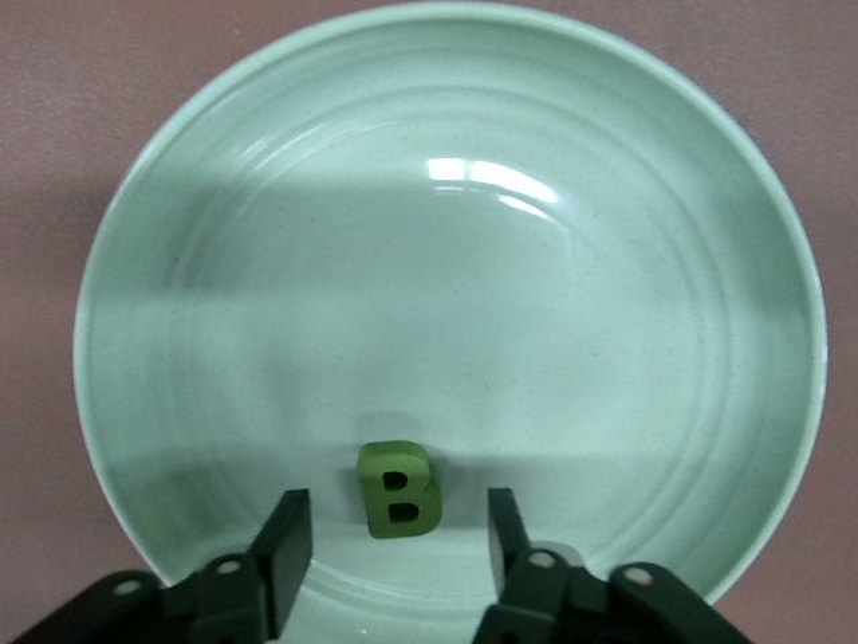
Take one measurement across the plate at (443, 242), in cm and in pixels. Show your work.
Physical span ≈ 18.9 cm
Edge pixels: (77, 323), (825, 323)
Span in the image = 825 − 77 = 748 px
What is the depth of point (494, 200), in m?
0.14
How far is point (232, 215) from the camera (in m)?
0.14
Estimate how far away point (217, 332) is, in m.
0.15
